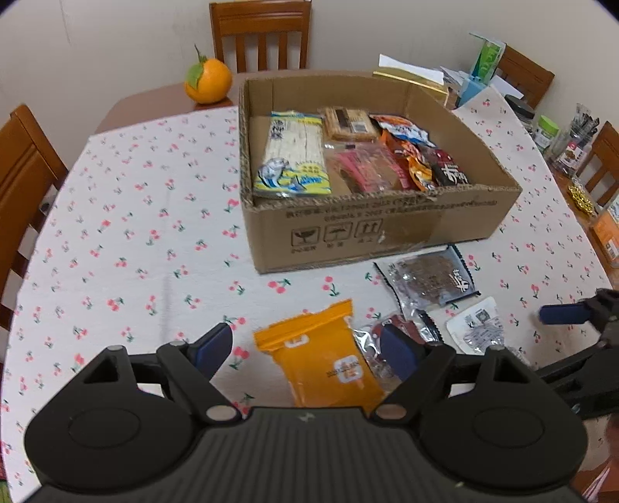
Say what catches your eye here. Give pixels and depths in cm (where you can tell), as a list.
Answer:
- orange fruit [207,80]: 36.6 cm
- dark red packet [412,330]
- clear white packet [480,327]
- orange snack packet [323,357]: 17.3 cm
- cardboard box [387,236]: 22.4 cm

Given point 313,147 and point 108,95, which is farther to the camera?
point 108,95

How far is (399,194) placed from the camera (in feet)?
0.608

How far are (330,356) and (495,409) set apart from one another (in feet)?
0.416

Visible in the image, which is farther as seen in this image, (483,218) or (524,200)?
(524,200)

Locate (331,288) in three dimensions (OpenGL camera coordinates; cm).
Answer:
(2.1, -2.3, -23.2)

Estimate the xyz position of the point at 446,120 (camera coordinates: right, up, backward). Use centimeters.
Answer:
(17.8, 17.6, -30.3)

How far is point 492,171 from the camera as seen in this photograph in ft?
0.804

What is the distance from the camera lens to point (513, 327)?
21.5 cm

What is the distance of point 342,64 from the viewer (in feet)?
3.477

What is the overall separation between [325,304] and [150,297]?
0.147 m

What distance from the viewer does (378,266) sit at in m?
0.239

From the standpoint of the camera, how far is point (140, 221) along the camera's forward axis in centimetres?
26.3

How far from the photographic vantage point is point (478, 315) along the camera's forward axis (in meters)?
0.217

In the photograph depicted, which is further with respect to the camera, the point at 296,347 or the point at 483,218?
the point at 483,218

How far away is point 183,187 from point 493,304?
0.336 metres

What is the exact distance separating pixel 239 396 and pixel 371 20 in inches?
53.30

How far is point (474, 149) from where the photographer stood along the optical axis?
0.872ft
